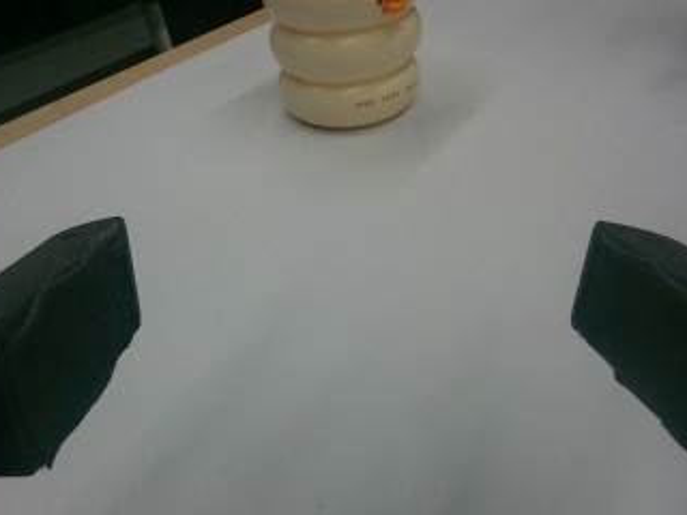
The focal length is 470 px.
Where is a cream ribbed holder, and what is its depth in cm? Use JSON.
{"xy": [346, 41], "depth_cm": 28.2}
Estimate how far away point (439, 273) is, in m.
0.221
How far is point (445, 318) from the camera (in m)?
0.201
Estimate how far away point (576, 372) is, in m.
0.176
